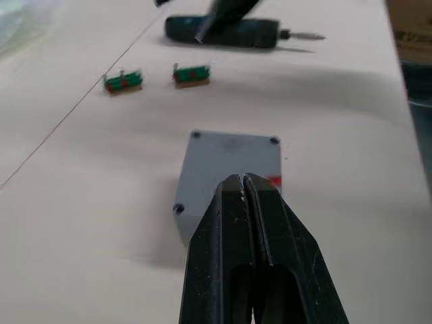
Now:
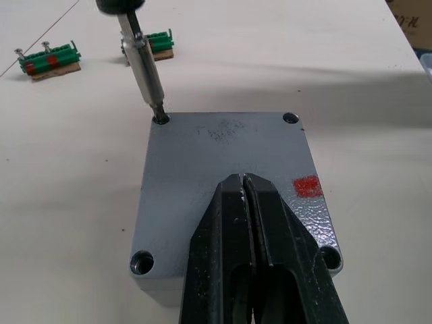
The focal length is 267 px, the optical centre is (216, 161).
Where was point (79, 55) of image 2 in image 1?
[141, 79]
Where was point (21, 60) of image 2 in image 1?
[105, 81]
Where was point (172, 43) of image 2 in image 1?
[208, 74]
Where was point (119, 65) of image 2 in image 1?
[169, 88]
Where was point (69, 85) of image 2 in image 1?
[134, 101]
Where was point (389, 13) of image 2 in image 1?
[393, 54]
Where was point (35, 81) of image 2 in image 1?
[112, 96]
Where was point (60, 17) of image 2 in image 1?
[129, 46]
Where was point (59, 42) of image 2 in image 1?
[128, 67]
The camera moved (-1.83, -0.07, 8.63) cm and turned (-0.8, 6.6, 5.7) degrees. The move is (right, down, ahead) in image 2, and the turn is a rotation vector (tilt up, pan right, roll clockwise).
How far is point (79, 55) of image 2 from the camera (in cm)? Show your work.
Same point in image 1: (141, 79)
Lens distortion: small
With the camera's turn undone = (141, 79) rotated by (0.8, -6.6, -5.7) degrees = (98, 81)
Shift in y = 81 - 55 = 26 px
Pixels from centre = 81 - 161 = -80 px
Depth = (focal length × move down - pixels from centre × move ahead) / shift = (267 × (-0.07) - (-80) × 8.63) / 26 = (-18.69 - (-690.4)) / 26 = 671.71 / 26 = 25.8 cm
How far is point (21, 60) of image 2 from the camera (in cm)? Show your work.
Same point in image 1: (105, 81)
Lens distortion: small
With the camera's turn undone = (105, 81) rotated by (0.8, -6.6, -5.7) degrees = (58, 86)
Shift in x = 58 - 21 = 37 px
Pixels from centre = 58 - 216 = -158 px
Depth = (focal length × move right - pixels from centre × move ahead) / shift = (267 × (-1.83) - (-158) × 8.63) / 37 = (-488.61 - (-1363.54)) / 37 = 874.93 / 37 = 23.6 cm
